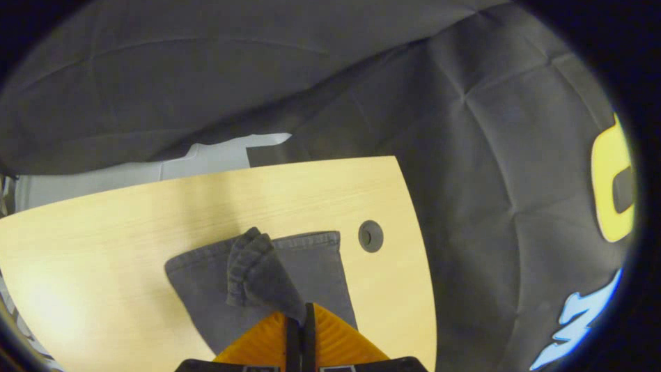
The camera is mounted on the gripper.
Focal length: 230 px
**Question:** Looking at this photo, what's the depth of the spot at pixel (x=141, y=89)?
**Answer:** 39.0cm.

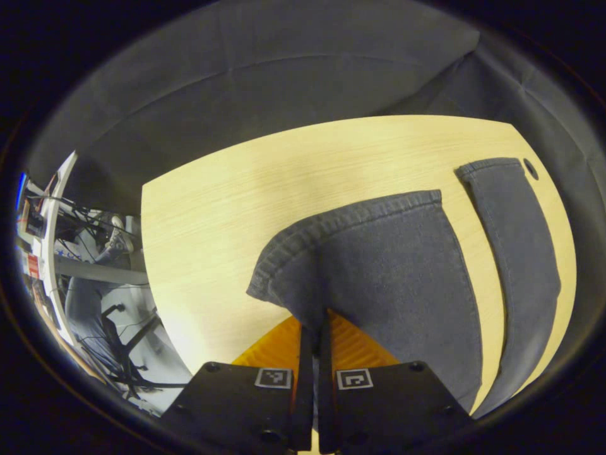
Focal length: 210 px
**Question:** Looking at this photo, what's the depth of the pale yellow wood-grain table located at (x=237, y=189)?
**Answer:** 19.1cm.

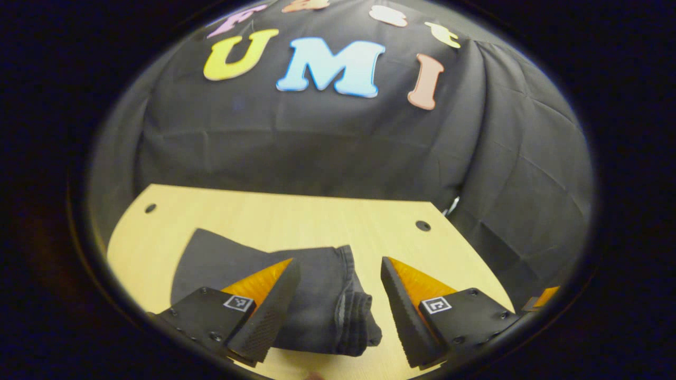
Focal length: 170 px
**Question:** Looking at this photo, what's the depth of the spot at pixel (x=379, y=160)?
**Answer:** 79.2cm.

